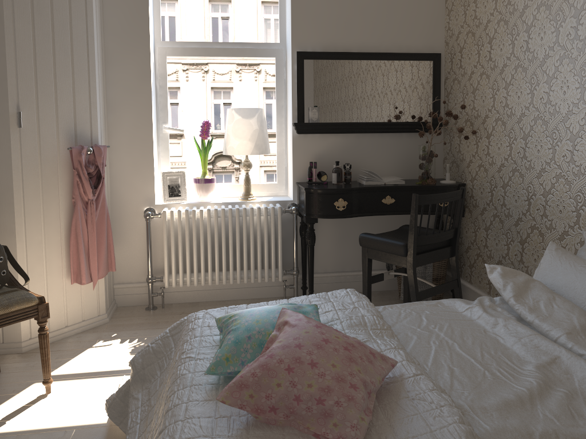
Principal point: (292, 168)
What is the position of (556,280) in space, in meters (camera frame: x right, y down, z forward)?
(1.04, 0.44, 1.98)

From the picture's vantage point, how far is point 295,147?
11.7 ft

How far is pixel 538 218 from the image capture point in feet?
8.66

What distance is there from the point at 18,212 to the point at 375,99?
7.77 feet

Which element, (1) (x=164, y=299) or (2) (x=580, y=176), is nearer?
(2) (x=580, y=176)

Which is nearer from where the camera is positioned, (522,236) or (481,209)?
(522,236)

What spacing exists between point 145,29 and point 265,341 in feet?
8.33

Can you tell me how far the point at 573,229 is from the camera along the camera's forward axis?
238 cm

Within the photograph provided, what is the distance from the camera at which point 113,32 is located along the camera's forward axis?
10.9ft

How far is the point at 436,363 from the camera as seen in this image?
1544 mm

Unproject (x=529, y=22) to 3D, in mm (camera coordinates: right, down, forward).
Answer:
(1254, -778, 2675)

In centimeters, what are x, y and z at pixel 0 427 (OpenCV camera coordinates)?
(-119, 106, 206)

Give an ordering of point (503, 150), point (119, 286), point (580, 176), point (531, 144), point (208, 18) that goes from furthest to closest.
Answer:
point (208, 18) > point (119, 286) > point (503, 150) > point (531, 144) > point (580, 176)

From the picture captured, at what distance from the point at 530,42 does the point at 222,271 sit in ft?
7.57

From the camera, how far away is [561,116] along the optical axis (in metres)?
2.44

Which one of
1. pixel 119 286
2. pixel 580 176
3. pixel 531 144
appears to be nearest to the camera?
pixel 580 176

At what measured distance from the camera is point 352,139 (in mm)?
3615

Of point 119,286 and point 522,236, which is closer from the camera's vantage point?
point 522,236

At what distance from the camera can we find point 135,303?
346 cm

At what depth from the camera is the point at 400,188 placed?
3.30m

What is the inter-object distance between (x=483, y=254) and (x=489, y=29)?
1.39 metres

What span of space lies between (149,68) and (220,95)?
1.82 feet

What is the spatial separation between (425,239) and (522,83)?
1.01 metres
